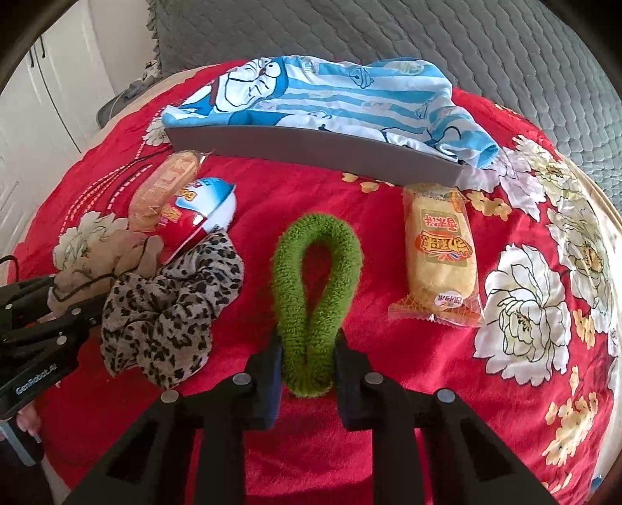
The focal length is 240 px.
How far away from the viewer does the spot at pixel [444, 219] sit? About 12.8 cm.
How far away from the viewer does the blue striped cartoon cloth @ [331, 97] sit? About 25.4 cm.
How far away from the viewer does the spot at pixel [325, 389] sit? About 9.4 cm.
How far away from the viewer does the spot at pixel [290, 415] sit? About 10.1 cm.
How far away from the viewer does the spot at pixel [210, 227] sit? About 14.4 cm.
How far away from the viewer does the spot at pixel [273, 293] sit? About 11.9 cm.
